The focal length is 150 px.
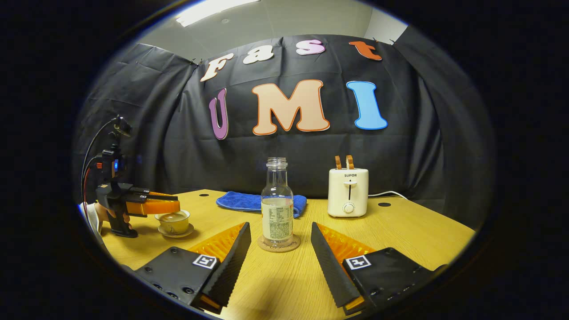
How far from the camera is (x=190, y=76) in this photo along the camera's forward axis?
0.892 meters

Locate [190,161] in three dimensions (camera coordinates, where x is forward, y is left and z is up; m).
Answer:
(0.852, 0.670, 0.018)

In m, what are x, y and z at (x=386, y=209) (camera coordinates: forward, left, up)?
(0.391, -0.364, -0.185)

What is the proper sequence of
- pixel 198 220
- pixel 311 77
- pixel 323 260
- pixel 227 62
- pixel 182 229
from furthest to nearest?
pixel 227 62, pixel 311 77, pixel 198 220, pixel 182 229, pixel 323 260

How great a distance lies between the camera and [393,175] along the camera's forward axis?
0.519m

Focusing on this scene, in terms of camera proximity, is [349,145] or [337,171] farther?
[349,145]

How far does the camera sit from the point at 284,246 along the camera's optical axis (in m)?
0.240

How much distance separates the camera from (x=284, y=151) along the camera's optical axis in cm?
66.5

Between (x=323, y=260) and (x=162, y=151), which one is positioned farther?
(x=162, y=151)

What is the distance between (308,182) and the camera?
64.5cm

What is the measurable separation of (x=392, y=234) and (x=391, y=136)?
496 mm

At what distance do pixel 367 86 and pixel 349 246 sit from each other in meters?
0.760

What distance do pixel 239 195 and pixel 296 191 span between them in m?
0.266

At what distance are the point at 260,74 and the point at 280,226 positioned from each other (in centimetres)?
87.2

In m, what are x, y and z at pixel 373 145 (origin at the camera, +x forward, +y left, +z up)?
(0.543, -0.394, 0.092)

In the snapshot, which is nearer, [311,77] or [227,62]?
[311,77]

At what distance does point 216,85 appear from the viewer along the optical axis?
786 mm

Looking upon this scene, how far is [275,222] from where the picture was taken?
23.4 centimetres

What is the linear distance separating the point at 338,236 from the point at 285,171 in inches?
6.57

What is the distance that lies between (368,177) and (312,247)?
268mm

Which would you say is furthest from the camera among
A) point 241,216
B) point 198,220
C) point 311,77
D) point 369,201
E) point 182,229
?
point 311,77

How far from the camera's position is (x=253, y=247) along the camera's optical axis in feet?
0.787

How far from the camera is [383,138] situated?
0.523 m
